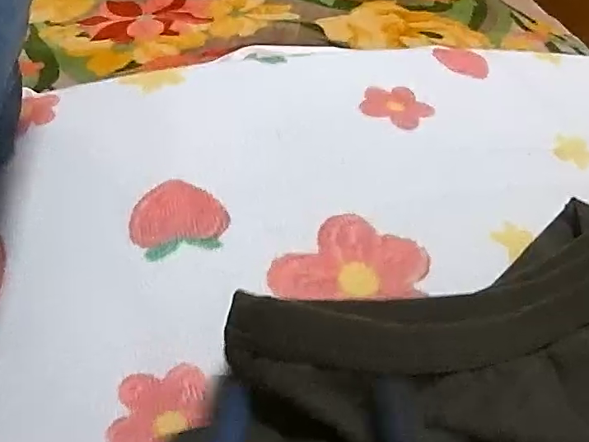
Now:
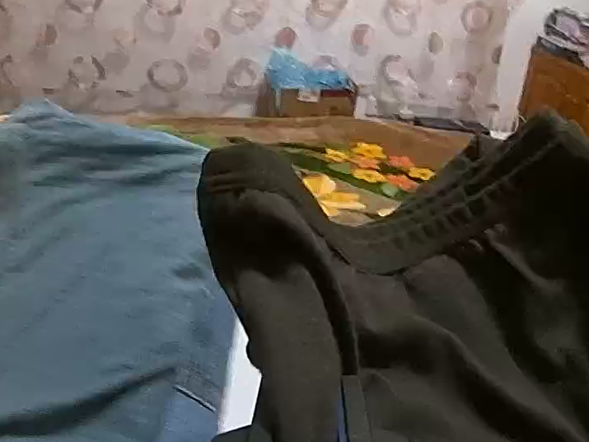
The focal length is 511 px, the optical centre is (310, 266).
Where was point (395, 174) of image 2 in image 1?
out of view
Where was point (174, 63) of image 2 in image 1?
out of view
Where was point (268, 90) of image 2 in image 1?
out of view
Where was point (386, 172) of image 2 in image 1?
out of view
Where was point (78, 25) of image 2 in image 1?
out of view
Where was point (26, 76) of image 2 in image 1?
out of view
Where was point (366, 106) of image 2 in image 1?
out of view
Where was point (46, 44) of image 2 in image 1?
out of view
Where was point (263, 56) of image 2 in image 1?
out of view
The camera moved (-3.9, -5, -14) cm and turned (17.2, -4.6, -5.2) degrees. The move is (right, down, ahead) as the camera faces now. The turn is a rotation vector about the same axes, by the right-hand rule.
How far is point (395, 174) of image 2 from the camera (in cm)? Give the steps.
Match in image 1: out of view, so can't triangulate
Depth by eye ≈ 120.7 cm
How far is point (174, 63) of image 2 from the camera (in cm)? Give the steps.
Match in image 1: out of view, so can't triangulate
Depth by eye ≈ 183.7 cm
